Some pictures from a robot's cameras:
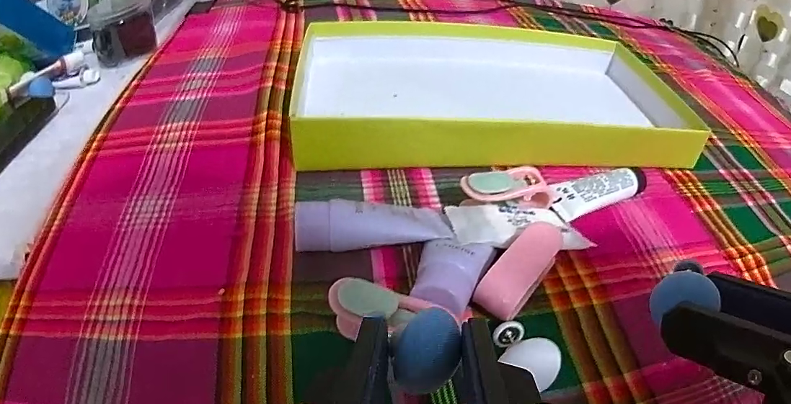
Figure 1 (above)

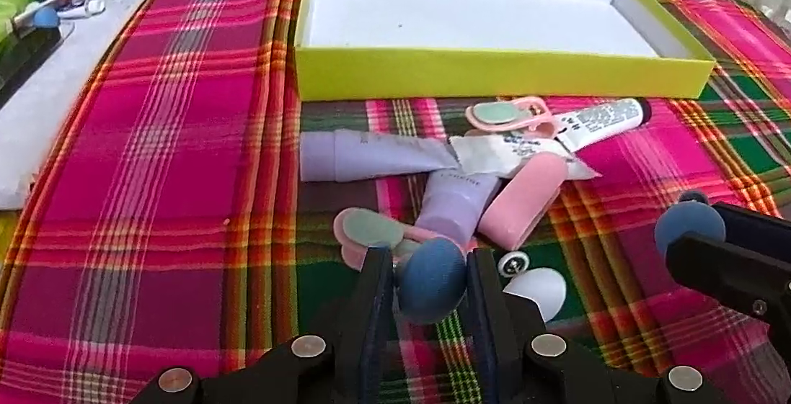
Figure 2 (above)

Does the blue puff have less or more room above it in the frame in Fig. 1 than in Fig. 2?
more
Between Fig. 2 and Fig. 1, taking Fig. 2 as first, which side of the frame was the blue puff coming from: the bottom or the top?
the top
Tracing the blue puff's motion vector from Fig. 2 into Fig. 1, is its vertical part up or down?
down
